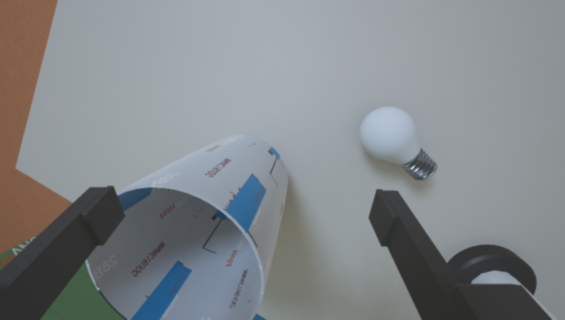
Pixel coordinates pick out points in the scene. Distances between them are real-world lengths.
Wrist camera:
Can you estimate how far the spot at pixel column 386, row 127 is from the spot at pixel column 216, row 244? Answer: Around 20 centimetres.
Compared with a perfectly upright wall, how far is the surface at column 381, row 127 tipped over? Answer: Around 55 degrees.
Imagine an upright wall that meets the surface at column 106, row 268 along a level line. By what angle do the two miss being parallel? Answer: Around 0 degrees.
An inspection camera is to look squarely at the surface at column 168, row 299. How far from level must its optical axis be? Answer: Around 0 degrees.
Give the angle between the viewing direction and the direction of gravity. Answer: Around 18 degrees.
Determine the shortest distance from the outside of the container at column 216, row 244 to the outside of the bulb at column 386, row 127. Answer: Around 8 centimetres.
